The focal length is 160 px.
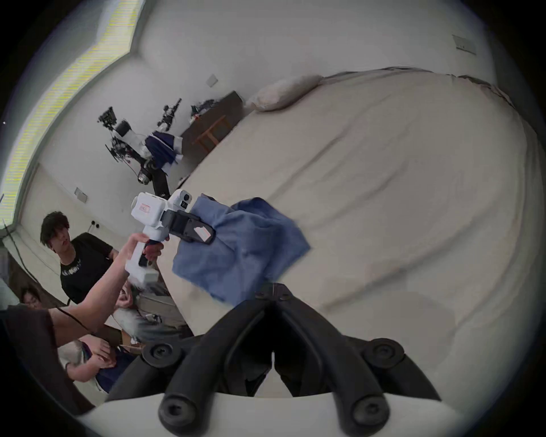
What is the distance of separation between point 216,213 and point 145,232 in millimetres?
189

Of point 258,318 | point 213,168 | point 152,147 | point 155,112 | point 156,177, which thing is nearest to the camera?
point 258,318

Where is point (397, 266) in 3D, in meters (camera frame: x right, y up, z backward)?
(0.165, -0.063, -0.166)

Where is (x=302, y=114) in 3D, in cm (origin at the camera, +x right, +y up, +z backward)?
(12.7, 44.4, -59.1)

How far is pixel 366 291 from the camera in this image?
173 millimetres

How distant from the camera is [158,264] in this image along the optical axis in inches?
19.94

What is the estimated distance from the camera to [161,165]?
3.583ft

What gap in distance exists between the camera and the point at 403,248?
0.173 m

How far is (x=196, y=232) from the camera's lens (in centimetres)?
28.7

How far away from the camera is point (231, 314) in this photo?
0.074 metres

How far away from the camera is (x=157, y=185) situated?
1.255 metres

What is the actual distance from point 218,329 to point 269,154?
0.528 meters

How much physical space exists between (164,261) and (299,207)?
0.517 meters

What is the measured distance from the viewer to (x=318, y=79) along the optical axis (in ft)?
2.400

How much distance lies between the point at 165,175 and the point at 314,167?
1.476 meters

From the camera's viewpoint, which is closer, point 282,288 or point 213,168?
point 282,288

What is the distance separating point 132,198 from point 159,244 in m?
1.957

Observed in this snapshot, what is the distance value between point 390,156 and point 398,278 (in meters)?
0.243

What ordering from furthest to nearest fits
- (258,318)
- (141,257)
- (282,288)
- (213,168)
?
(213,168), (141,257), (282,288), (258,318)

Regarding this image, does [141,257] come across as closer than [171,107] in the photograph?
Yes

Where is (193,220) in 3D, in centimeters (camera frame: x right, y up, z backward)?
(-15.5, -0.3, -29.2)

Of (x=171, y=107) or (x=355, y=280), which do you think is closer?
(x=355, y=280)

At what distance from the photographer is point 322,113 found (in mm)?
514
